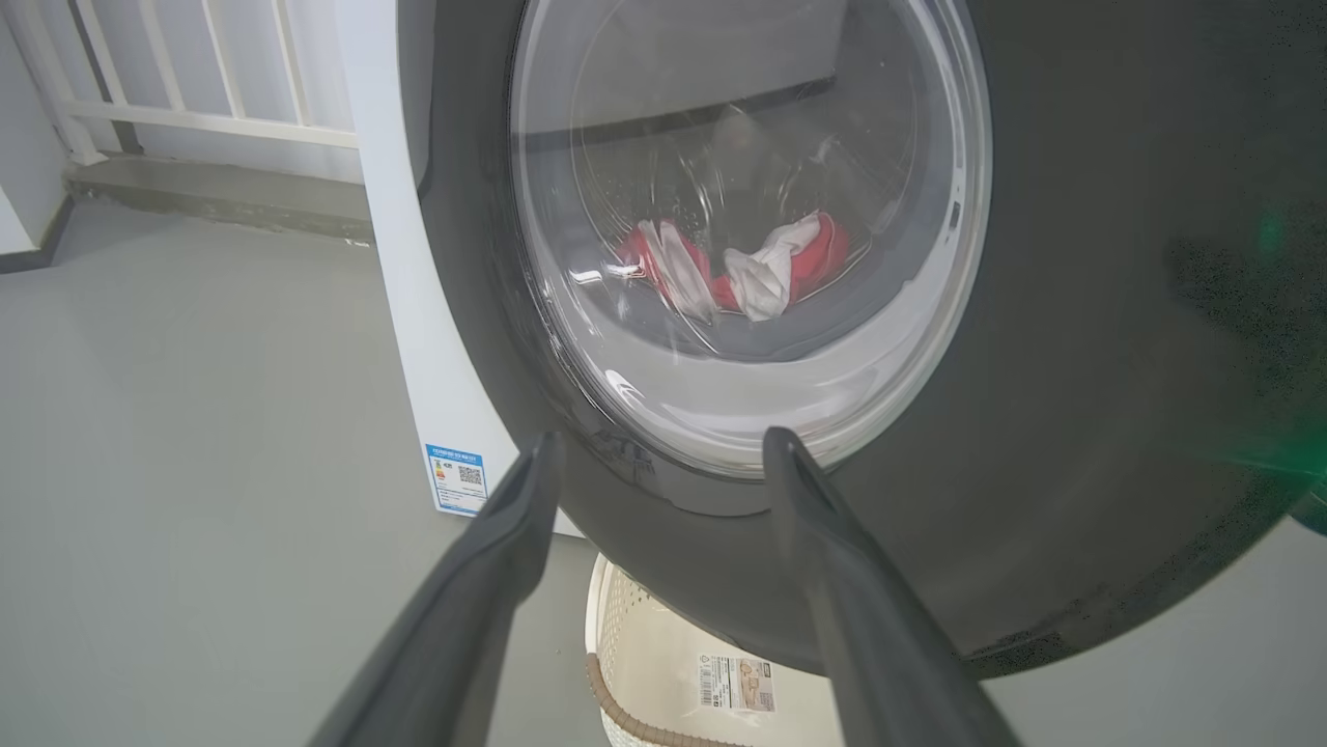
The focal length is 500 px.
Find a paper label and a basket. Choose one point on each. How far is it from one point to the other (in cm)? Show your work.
Paper label: at (734, 678), depth: about 51.3 cm
Basket: at (688, 693), depth: about 49.9 cm
Difference across the image: about 4.9 cm
Depth difference = 51.3 - 49.9 = 1.4 cm
Total distance = sqrt(difference across the image^2 + depth difference^2) = sqrt(4.9^2 + 1.4^2) = 5.1 cm
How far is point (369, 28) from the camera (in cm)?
33.6
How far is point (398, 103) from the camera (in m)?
0.362
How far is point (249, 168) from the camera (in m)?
1.220
